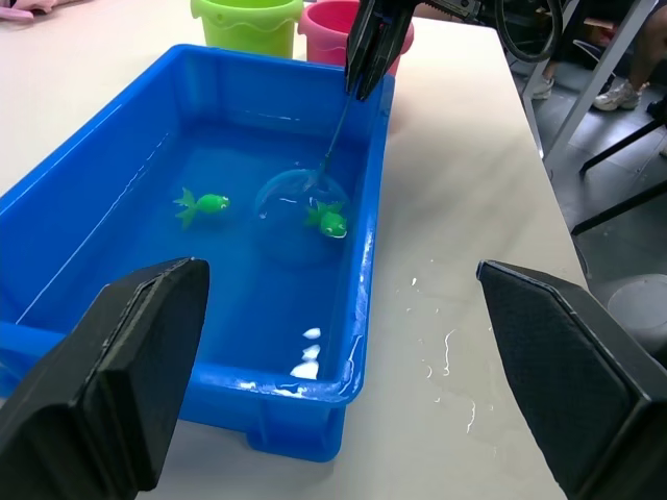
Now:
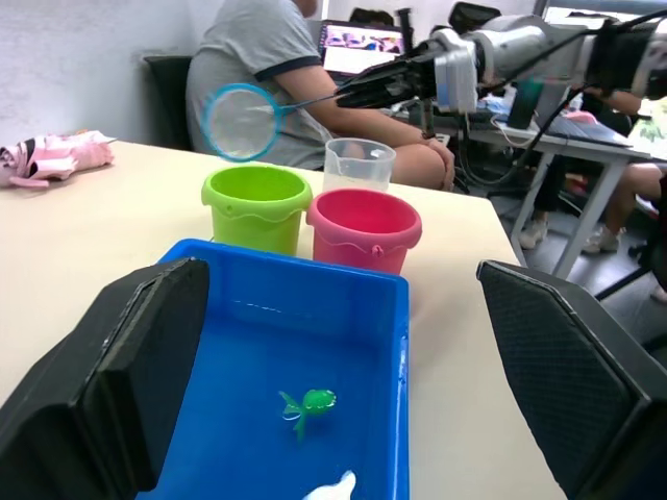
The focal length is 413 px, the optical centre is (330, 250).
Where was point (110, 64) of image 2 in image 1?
out of view
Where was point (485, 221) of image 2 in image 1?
[488, 50]
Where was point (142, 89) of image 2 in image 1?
out of view
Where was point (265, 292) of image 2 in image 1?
[259, 95]
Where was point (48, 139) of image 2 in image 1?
out of view
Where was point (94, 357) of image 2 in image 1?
on the gripper
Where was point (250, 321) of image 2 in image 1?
[248, 126]
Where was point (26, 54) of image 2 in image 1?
out of view
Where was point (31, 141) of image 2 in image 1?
out of view
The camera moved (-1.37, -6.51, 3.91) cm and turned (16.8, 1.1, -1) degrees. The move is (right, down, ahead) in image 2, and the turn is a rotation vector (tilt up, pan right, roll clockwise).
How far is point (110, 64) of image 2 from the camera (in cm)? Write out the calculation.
Same point in image 1: out of view, so can't triangulate
Depth ≈ 83.4 cm
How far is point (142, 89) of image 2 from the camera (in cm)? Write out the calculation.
Same point in image 1: out of view, so can't triangulate
Depth ≈ 91.8 cm
